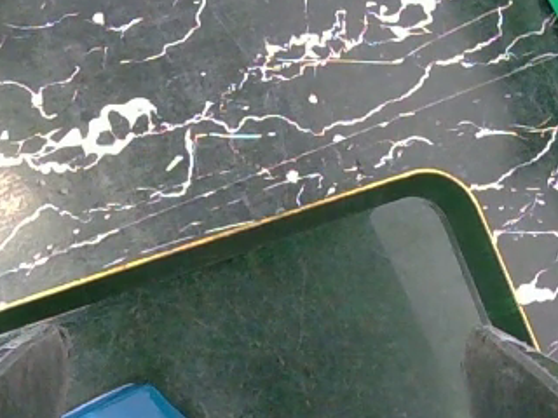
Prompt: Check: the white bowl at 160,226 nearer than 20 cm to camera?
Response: I can't tell, because I don't see any white bowl.

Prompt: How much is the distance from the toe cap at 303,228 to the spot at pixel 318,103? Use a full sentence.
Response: I can't tell, because I don't see any toe cap.

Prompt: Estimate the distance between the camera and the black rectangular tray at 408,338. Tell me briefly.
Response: The black rectangular tray at 408,338 sits about 36.8 cm away.

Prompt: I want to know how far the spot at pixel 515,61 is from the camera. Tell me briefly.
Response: 43.7 cm.

